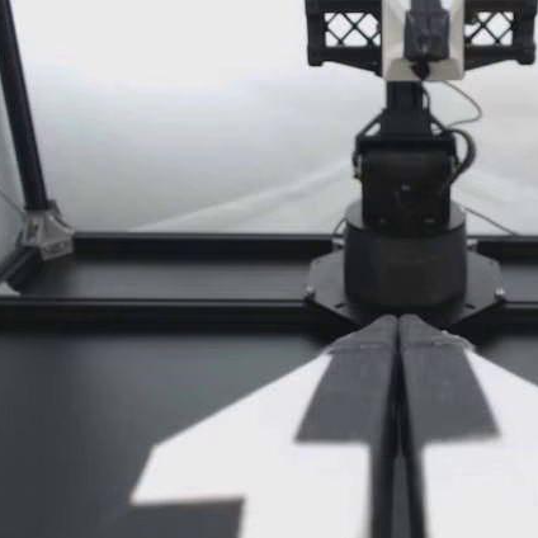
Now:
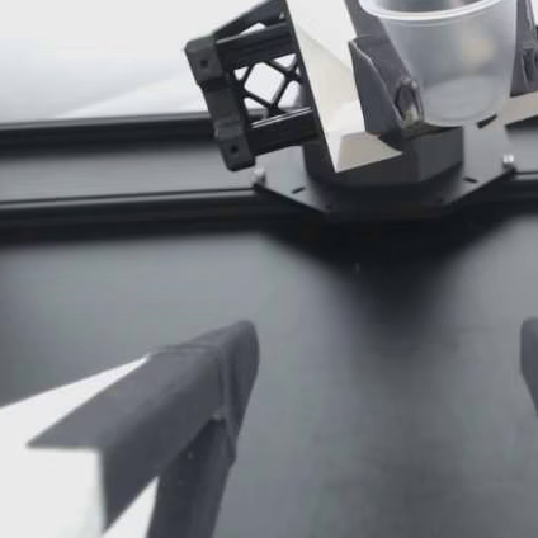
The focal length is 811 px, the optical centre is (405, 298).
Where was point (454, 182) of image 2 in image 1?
[458, 307]
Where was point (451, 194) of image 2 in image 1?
[455, 316]
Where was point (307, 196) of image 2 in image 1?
[345, 311]
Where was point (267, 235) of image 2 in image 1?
[313, 339]
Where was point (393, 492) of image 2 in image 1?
[407, 530]
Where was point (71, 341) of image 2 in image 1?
[170, 411]
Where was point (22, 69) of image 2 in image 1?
[113, 187]
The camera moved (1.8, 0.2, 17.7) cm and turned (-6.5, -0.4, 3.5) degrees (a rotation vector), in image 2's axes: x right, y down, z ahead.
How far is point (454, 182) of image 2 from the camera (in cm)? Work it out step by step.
In image 1: (458, 307)
Lens distortion: small
Corrected for the turn = (458, 307) rotated by (6.5, 0.4, -3.5) degrees = (462, 211)
Shift in y = 211 - 182 = 29 px
Pixels from centre = 211 - 298 = -87 px
Depth = (focal length · move down - pixels from centre · move ahead) / shift = (811 · 0.2 - (-87) · 17.7) / 29 = (162.2 - (-1539.9)) / 29 = 1702.1 / 29 = 58.7 cm
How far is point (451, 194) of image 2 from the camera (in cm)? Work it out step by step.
In image 1: (455, 316)
Lens distortion: small
Corrected for the turn = (455, 316) rotated by (6.5, 0.4, -3.5) degrees = (459, 221)
Shift in y = 221 - 194 = 27 px
Pixels from centre = 221 - 298 = -77 px
Depth = (focal length · move down - pixels from centre · move ahead) / shift = (811 · 0.2 - (-77) · 17.7) / 27 = (162.2 - (-1362.9)) / 27 = 1525.1 / 27 = 56.5 cm
